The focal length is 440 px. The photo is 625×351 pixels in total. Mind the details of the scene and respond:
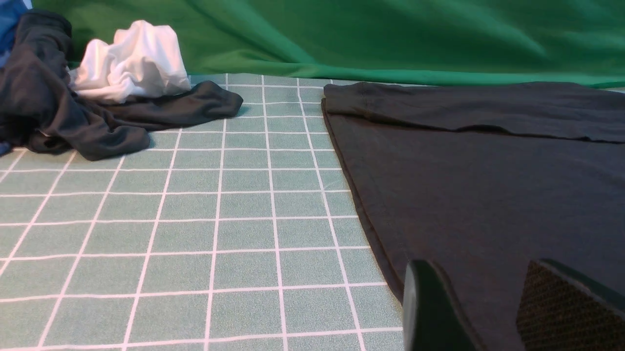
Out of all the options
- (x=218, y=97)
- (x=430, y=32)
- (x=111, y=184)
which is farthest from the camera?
(x=430, y=32)

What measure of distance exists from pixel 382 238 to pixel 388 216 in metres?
0.03

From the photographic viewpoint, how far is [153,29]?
19.18 inches

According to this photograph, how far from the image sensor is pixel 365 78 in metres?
0.65

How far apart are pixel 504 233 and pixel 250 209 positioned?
227 millimetres

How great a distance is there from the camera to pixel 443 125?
0.56 m

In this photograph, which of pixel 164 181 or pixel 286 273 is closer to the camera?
pixel 286 273

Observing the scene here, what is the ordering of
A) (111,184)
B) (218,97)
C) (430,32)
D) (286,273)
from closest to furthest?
(286,273)
(111,184)
(218,97)
(430,32)

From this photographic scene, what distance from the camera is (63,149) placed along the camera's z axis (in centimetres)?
44.0

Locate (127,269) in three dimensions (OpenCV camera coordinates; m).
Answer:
(-0.135, 0.064, 0.320)

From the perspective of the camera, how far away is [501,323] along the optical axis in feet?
1.01

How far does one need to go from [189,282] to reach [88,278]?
0.226ft

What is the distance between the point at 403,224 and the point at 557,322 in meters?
0.29

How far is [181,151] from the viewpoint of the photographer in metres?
0.46

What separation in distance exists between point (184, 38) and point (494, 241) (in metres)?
0.48

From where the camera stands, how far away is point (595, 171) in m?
0.50

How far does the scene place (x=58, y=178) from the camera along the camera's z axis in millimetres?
402

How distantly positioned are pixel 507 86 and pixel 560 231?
1.108ft

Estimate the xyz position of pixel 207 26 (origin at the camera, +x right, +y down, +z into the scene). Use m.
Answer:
(-0.146, -0.212, 0.607)

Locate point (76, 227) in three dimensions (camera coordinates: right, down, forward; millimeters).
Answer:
(-188, 37, 351)

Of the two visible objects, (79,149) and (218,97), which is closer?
(79,149)

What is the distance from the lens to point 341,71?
0.64 m

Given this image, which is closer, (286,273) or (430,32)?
(286,273)
